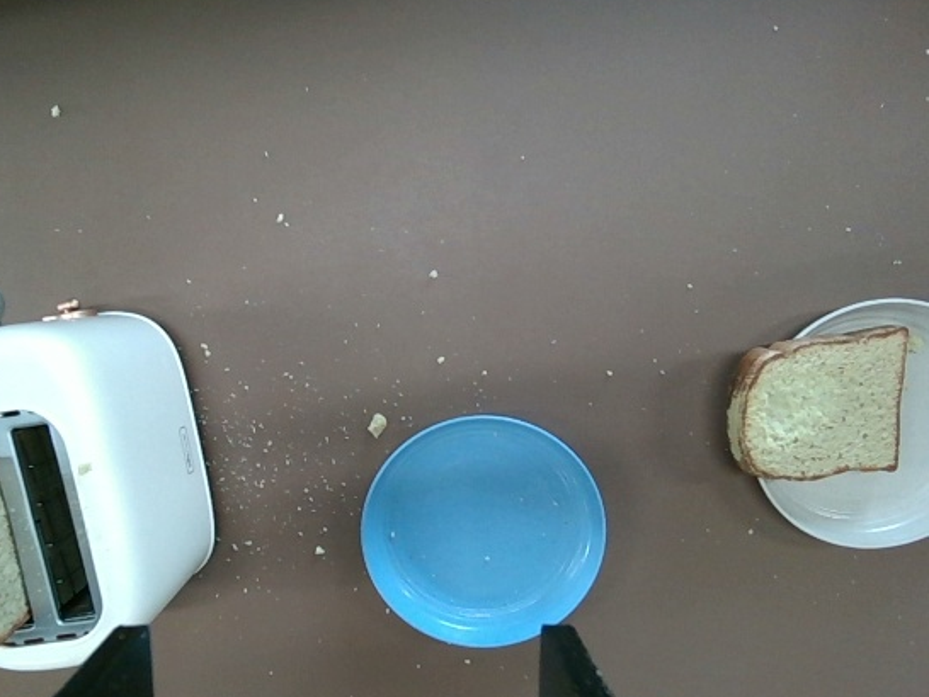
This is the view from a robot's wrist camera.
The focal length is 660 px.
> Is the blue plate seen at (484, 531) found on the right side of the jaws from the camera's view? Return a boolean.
True
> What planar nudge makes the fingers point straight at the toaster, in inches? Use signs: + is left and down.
7.1, -1.4
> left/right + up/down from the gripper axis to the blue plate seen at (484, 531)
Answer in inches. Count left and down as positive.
-3.5, 3.5
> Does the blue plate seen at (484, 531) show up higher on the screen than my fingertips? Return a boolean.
True
